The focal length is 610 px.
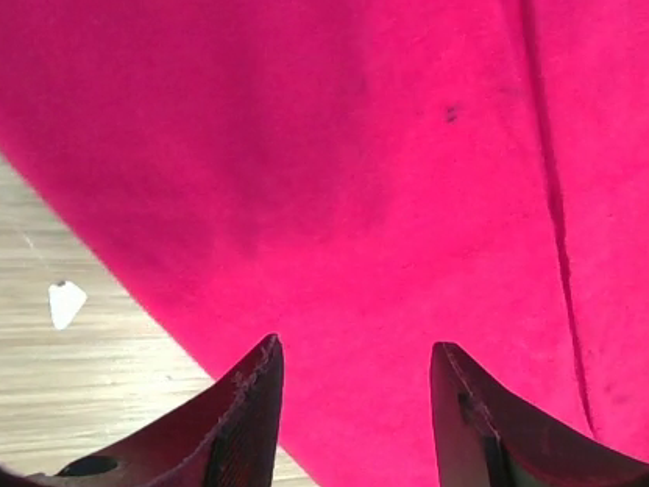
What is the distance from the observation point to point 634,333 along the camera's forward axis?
24.1 cm

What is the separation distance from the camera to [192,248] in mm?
168

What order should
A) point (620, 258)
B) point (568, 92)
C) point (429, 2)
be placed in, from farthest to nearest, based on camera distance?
point (620, 258), point (568, 92), point (429, 2)

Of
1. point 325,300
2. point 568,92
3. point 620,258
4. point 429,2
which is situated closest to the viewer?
point 429,2

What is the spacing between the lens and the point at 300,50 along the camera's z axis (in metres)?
0.144

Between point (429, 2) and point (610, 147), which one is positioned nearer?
point (429, 2)

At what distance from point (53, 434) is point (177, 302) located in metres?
0.066

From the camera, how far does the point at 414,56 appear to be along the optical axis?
0.151m

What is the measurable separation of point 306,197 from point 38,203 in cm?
6.5

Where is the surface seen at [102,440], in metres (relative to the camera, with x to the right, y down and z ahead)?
(-0.073, 0.066, 0.205)

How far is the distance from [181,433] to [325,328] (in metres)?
0.109

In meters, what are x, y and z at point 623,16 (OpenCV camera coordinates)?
(0.078, -0.059, 0.156)

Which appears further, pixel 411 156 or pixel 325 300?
pixel 325 300

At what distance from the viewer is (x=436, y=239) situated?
18.7 centimetres

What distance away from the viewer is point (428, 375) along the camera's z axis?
0.222 metres

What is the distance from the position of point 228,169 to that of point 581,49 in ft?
0.319

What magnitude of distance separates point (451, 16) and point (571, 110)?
0.048m

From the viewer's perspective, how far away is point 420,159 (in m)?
0.169

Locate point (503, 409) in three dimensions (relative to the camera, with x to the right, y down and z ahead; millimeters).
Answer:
(29, 27, 96)

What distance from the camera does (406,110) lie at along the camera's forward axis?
15.9cm

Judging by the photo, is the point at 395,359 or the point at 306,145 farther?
the point at 395,359

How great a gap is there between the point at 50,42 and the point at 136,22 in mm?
18

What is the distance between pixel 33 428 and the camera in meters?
0.194
